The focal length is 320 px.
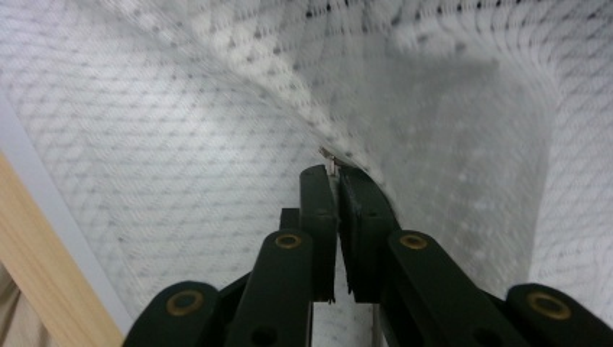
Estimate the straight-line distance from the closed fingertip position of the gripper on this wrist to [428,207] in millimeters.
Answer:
36

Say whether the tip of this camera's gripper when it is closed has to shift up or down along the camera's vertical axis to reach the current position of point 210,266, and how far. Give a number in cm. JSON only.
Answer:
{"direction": "down", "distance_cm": 3.2}

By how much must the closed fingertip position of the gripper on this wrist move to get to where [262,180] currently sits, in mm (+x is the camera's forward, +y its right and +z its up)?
(12, -26, 4)

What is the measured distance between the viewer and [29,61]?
0.13m

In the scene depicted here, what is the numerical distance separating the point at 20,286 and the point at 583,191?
0.782 feet

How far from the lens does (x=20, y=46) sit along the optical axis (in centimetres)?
12.6

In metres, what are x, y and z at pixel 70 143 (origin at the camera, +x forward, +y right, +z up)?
(0.133, -0.100, 0.012)

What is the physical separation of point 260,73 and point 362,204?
56mm

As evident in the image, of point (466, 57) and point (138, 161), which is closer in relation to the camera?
point (466, 57)

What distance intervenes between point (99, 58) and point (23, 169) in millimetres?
66

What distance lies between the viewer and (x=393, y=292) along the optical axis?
0.231 ft

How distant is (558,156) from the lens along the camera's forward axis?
110 mm

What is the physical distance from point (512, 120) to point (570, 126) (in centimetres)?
2.1

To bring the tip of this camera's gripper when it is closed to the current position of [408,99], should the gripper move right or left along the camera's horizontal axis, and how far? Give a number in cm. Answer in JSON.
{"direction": "right", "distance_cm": 2.8}

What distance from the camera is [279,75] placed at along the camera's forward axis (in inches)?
4.14

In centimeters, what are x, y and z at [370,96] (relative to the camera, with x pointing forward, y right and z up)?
(10.9, 2.2, 2.7)

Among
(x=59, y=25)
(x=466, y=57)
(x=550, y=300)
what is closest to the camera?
(x=550, y=300)

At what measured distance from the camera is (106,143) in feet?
0.44

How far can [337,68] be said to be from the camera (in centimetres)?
10.7

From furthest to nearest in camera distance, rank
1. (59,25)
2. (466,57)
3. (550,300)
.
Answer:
1. (59,25)
2. (466,57)
3. (550,300)

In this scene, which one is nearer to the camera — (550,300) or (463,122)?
(550,300)

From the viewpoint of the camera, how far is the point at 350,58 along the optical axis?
10.8 cm

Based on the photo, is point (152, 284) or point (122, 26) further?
point (152, 284)

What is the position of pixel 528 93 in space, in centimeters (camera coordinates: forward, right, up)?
(10.2, 7.3, 2.6)

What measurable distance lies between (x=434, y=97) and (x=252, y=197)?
77mm

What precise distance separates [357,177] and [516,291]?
5.0 cm

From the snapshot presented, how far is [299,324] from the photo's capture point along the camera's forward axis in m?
0.05
